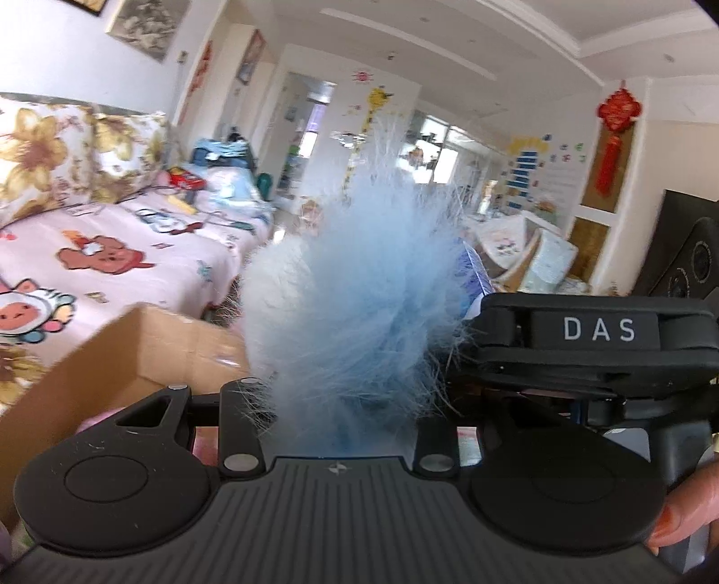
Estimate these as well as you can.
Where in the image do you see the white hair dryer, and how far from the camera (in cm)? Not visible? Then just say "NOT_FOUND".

NOT_FOUND

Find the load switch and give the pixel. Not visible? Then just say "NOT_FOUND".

NOT_FOUND

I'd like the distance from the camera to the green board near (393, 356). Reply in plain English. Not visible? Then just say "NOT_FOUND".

NOT_FOUND

